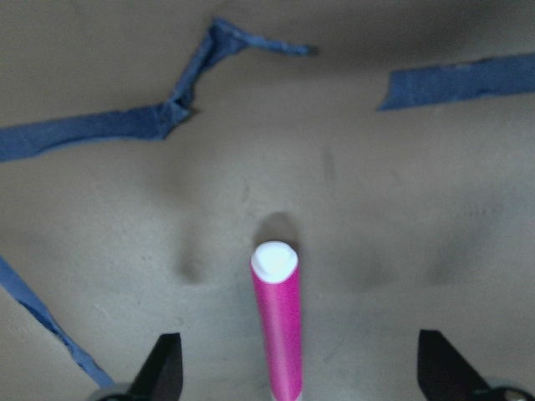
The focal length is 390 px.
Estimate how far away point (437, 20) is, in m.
0.08
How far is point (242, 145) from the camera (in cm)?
10.5
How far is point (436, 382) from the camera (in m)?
0.13
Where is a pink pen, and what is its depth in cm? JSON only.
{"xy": [273, 261], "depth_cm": 12.3}
